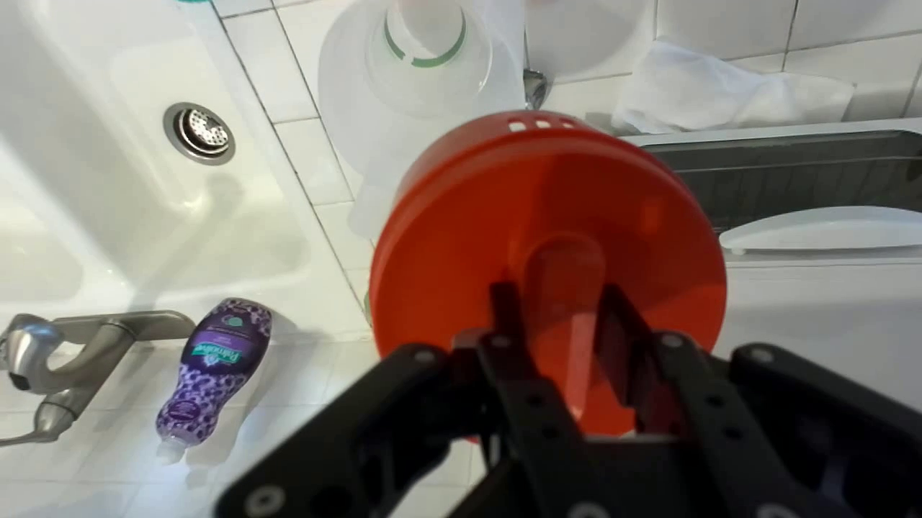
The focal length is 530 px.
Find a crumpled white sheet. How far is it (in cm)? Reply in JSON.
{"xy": [720, 93], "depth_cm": 48.6}
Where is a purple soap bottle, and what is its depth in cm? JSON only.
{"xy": [214, 371], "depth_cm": 69.8}
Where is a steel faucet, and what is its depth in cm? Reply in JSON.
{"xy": [104, 352], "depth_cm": 81.3}
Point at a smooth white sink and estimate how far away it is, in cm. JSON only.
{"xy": [245, 237], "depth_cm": 86.6}
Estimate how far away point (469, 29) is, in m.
0.438
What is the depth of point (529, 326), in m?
0.157
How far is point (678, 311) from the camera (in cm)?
17.2
